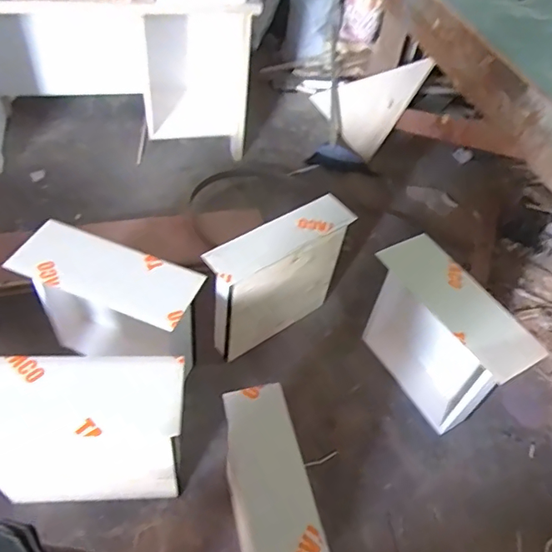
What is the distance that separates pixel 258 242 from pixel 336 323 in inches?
23.32

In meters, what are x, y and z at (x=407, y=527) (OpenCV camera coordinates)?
(0.386, 0.739, 1.475)

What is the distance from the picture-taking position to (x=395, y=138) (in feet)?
8.79

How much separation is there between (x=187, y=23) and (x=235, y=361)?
5.030 ft

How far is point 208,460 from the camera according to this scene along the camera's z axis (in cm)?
168.7

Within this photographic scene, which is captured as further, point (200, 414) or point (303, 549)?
point (200, 414)

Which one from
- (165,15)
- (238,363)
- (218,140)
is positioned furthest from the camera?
(218,140)

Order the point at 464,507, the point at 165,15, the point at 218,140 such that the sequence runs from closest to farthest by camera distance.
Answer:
the point at 464,507 < the point at 165,15 < the point at 218,140

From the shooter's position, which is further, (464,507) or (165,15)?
(165,15)

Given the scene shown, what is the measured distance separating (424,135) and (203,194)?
1.14 m

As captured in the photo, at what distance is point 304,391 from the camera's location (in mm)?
1784

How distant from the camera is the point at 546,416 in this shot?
177.5 centimetres

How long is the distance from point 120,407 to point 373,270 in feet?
4.71

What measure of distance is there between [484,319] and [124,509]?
1.21 metres

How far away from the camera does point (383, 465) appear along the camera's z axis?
1.60m

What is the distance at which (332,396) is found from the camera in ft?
5.83

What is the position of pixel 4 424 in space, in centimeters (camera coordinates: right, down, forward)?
(-61.5, 33.7, 113.8)

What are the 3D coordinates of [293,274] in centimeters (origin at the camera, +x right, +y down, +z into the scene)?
(5.6, -0.4, 165.8)

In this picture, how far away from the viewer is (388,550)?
142.7 cm

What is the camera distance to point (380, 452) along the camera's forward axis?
163.5 cm

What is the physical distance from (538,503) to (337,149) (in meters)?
1.89

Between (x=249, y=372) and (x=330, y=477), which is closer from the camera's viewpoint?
(x=330, y=477)

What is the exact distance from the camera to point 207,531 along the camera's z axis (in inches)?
57.13
